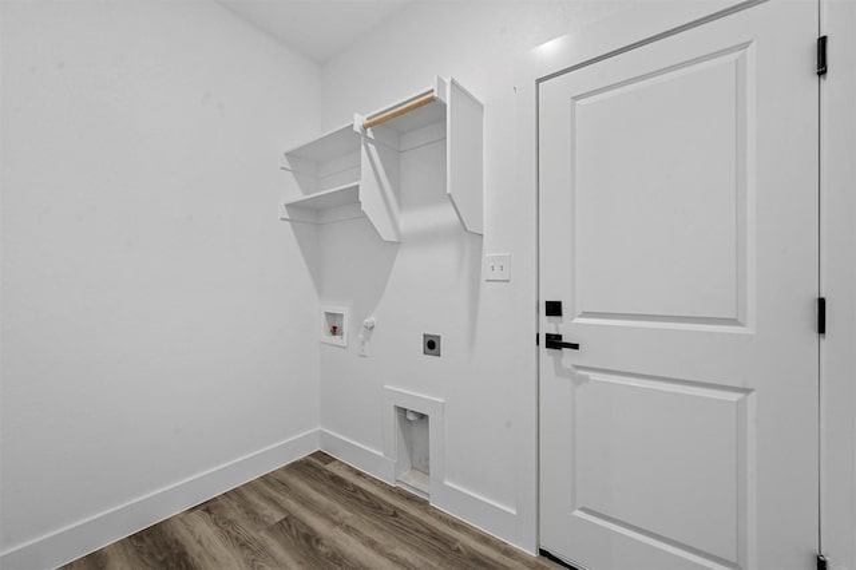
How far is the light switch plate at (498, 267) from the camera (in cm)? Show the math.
Endpoints: (496, 253), (496, 282)
Actual size: about 12.2 cm
Size in pixels = 282 - 253 = 29 px
Focal length: about 370 px
Depth = focal length * actual size / size in pixels = 370 * 12.2 / 29 = 155.7 cm
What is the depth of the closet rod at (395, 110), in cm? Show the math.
Endpoints: (361, 126), (435, 95)
Actual size: about 35.1 cm
Size in pixels = sqrt((435 - 361)^2 + (126 - 95)^2) = 80 px
Depth = focal length * actual size / size in pixels = 370 * 35.1 / 80 = 162.3 cm
